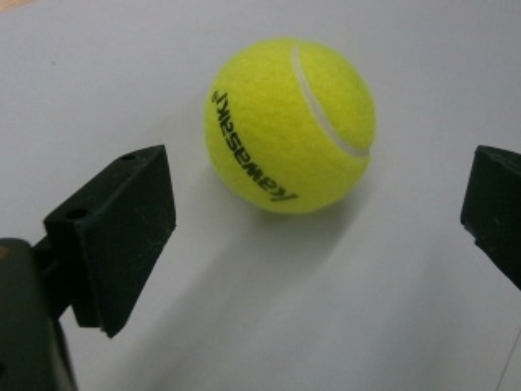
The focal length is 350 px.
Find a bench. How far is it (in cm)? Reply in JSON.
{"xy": [407, 310], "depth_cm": 14.5}
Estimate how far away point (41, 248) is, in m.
0.067
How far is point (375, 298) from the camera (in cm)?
14.5
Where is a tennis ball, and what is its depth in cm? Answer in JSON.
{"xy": [290, 127], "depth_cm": 11.0}
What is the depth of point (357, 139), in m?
0.121
